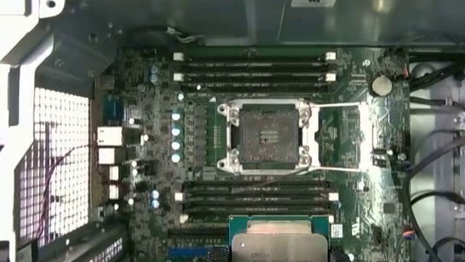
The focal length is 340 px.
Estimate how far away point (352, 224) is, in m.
0.341
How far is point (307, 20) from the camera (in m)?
0.268
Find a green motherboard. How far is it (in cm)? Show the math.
Position in the image: (178, 94)
Edge pixels: (131, 167), (405, 169)
Apparent size = sqrt((405 - 131)^2 + (169 - 167)^2) = 274 px
Physical size: about 27.5 cm
Depth = focal length * physical size / apparent size = 340 * 27.5 / 274 = 34.1 cm
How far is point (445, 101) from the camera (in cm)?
35.3
